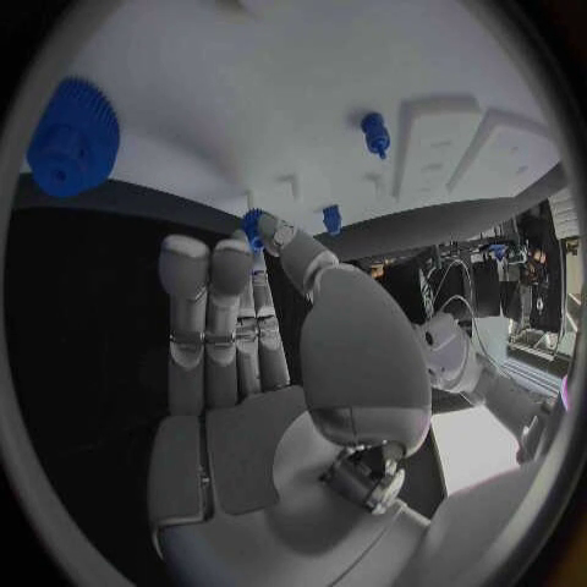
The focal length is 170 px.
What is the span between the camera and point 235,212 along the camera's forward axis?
0.527 ft

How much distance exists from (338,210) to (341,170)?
60 mm

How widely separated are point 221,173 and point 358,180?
115 mm

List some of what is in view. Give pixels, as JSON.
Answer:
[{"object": "blue gear", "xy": [73, 137]}]

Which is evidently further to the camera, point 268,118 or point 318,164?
point 318,164

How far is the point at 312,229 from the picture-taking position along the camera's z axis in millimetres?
239

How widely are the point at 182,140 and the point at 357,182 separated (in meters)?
0.140

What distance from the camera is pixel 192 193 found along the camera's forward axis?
0.379ft

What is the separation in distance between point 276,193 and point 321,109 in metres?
0.081

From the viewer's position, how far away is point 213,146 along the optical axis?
0.253 feet

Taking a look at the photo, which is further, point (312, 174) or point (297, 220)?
point (297, 220)

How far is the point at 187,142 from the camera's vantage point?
0.225 feet

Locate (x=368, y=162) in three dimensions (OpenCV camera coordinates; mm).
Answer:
(62, -81, 104)

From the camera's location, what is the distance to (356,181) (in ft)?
0.426

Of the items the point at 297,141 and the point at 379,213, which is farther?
the point at 379,213

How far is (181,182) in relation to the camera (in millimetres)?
99

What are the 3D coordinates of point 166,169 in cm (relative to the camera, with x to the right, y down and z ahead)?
(-8.2, -6.7, 8.1)

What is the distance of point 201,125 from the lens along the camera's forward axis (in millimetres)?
62
